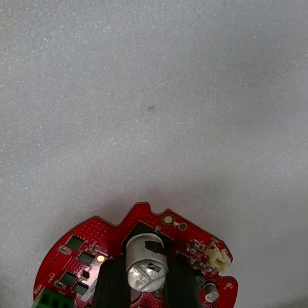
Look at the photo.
The vector from the round red circuit board at x=83, y=258 to point x=40, y=38 has a length of 92mm.
The vector from point x=45, y=104 to point x=148, y=262 has a length of 73mm.
The vector from point x=19, y=289 to point x=83, y=286 has a length of 42mm.
The vector from point x=289, y=111 to point x=149, y=134 has a length of 64mm.
Point x=289, y=111 sits 114mm from the camera.
